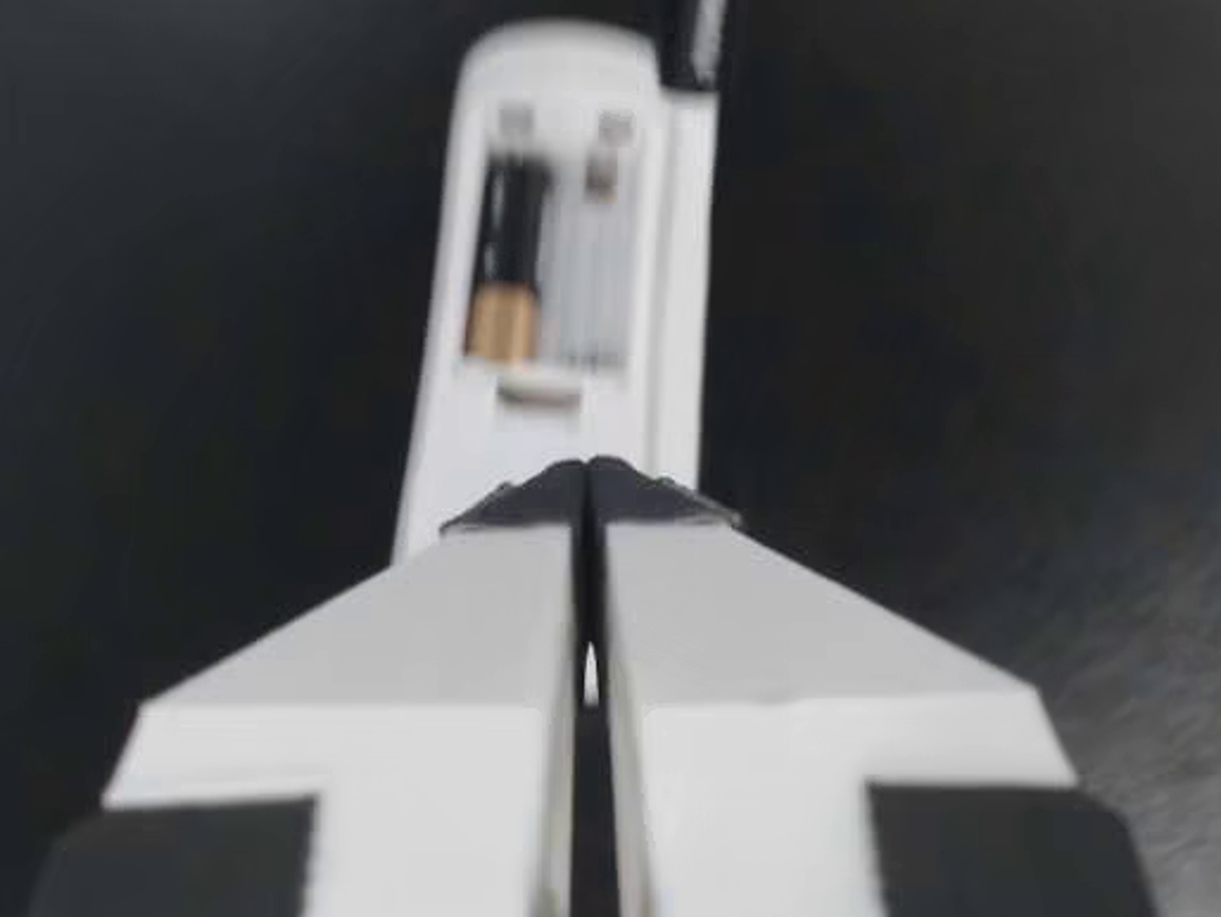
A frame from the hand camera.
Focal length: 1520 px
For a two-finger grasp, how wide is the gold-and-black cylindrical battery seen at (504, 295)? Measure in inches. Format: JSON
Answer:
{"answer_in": 0.4}
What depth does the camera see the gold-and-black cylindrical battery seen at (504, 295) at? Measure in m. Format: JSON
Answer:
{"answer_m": 0.282}
